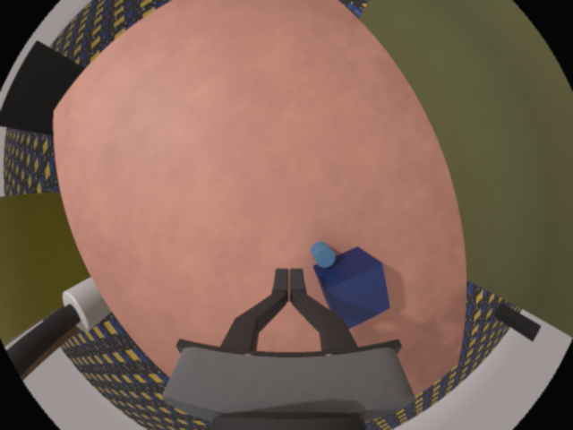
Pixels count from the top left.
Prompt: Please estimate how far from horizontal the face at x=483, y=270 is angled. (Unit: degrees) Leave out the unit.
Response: 90

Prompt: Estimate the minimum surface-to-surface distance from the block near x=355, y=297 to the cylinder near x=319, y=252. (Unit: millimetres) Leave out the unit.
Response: 5

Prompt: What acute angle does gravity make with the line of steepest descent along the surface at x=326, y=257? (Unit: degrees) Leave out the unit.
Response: 90

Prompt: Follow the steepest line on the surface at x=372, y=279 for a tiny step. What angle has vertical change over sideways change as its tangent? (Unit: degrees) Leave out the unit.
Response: 0

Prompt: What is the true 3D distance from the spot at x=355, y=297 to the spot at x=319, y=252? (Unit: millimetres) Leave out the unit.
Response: 54

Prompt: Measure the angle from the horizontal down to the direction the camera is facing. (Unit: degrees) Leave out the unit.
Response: 82

